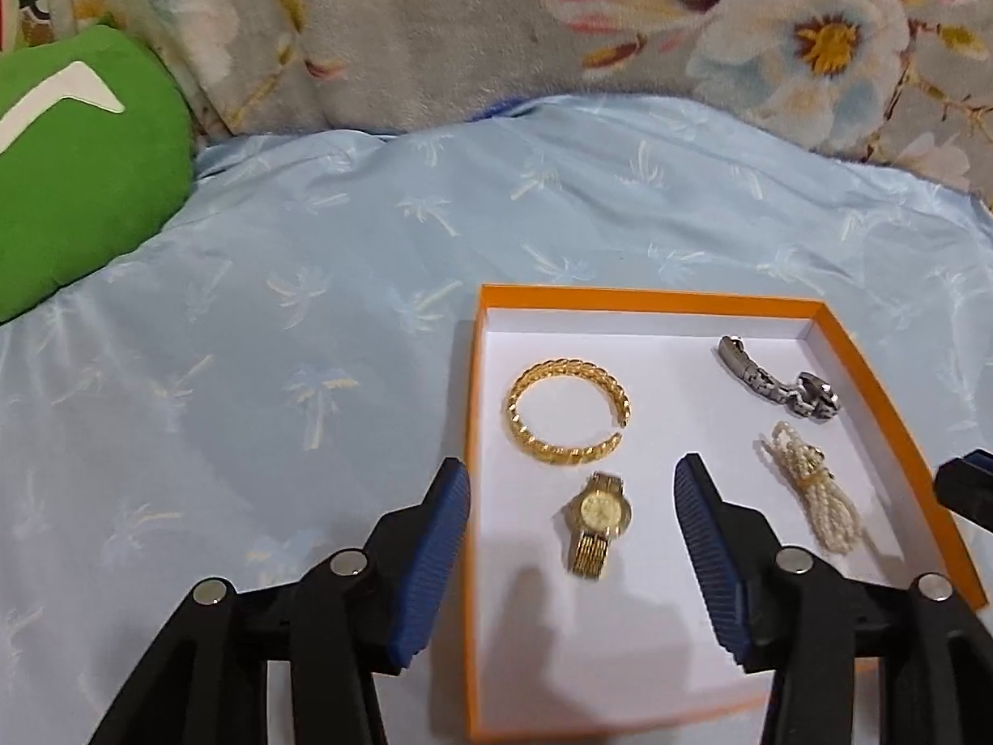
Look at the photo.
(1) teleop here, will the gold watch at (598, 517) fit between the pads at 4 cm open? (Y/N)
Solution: Y
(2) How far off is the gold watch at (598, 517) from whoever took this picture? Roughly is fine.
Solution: 18 cm
